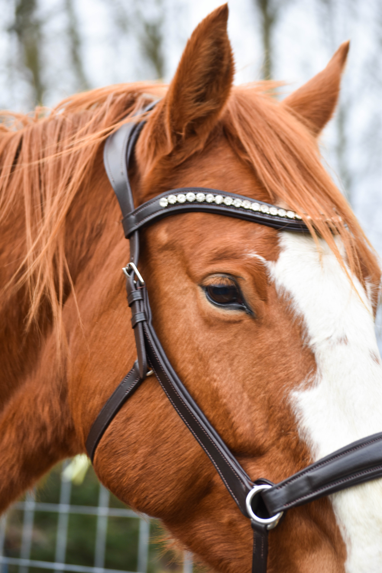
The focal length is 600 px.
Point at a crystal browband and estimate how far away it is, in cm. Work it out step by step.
Pixel: (212, 206)
Edge pixels: (129, 213), (299, 215)
Span in pixels = √((299 - 129)² + (215 - 213)²) = 170 px
Actual span ≈ 18.3 cm
Depth = focal length · actual span / span in pixels = 600 · 18.3 / 170 = 64.6 cm
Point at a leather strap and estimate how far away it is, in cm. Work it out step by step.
Pixel: (195, 416)
Edge pixels: (142, 289), (247, 514)
Span in pixels = √((247 - 142)² + (514 - 289)²) = 248 px
Actual span ≈ 25.3 cm
Depth = focal length · actual span / span in pixels = 600 · 25.3 / 248 = 61.2 cm
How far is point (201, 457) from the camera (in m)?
0.621
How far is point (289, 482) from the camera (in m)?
0.571
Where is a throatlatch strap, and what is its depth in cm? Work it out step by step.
Pixel: (112, 408)
Edge pixels: (87, 451), (137, 361)
Span in pixels = √((137 - 87)² + (451 - 361)²) = 103 px
Actual span ≈ 11.1 cm
Depth = focal length · actual span / span in pixels = 600 · 11.1 / 103 = 64.7 cm
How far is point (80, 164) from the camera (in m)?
0.726
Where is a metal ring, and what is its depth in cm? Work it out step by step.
Pixel: (256, 517)
Edge pixels: (252, 488), (271, 529)
Span in pixels = √((271 - 252)² + (529 - 488)²) = 45 px
Actual span ≈ 4.3 cm
Depth = focal length · actual span / span in pixels = 600 · 4.3 / 45 = 57.3 cm
